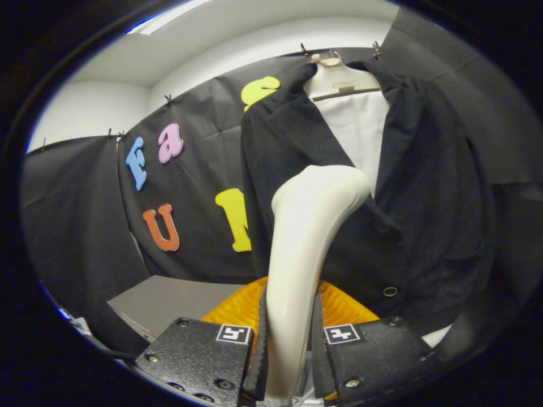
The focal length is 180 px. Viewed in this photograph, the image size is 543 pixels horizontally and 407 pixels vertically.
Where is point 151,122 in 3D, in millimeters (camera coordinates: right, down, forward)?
(-740, -549, 796)

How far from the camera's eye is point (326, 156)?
8.90 inches

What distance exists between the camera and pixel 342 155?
0.221 meters

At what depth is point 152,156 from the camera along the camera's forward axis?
2.719ft

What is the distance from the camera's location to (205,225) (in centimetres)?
82.2

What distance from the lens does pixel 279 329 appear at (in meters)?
0.088

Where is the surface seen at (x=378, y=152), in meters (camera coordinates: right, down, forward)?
(0.146, -0.082, 0.212)

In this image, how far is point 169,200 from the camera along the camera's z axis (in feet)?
2.813

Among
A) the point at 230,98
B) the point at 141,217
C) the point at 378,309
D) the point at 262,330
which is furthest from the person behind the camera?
the point at 141,217

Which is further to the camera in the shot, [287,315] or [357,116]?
[357,116]

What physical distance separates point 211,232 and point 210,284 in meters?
0.357

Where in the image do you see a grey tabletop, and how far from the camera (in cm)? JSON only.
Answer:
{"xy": [163, 302], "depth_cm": 38.4}

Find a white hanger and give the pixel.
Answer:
[341, 82]

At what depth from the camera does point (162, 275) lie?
994mm

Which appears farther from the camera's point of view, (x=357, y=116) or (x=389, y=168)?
(x=357, y=116)

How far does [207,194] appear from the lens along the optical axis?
0.780m

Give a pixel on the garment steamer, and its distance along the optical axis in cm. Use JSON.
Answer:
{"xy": [304, 237], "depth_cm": 11.8}

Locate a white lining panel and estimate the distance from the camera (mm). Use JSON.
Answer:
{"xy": [358, 127], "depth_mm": 225}

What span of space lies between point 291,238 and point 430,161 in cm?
22.3

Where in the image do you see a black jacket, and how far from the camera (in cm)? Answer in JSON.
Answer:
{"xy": [423, 186], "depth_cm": 17.9}

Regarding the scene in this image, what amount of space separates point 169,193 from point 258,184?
2.436 ft

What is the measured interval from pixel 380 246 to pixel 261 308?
0.196 meters
